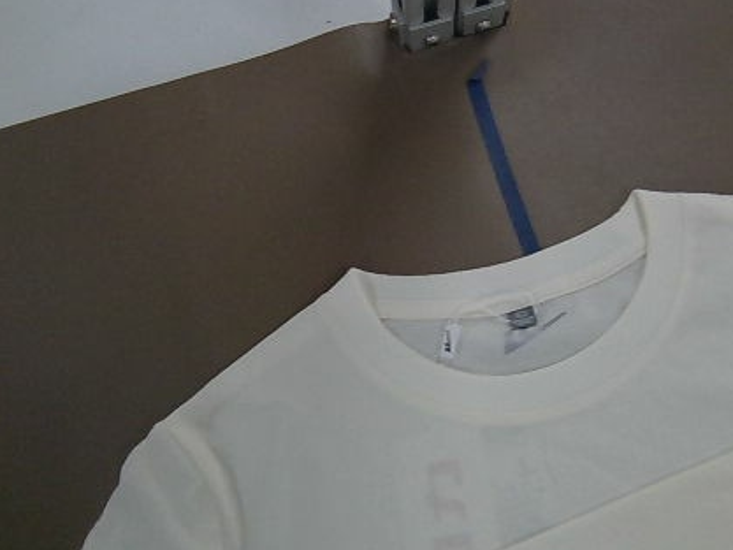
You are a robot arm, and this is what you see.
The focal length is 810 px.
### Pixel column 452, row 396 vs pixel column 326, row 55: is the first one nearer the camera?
yes

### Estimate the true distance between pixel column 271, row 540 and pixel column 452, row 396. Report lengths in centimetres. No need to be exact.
12 centimeters

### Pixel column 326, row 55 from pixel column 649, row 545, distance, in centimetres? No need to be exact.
33 centimeters

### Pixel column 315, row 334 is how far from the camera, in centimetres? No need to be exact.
45 centimeters

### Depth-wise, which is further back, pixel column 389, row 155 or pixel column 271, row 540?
pixel column 389, row 155

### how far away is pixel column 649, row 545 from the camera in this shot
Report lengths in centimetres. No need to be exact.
39 centimeters

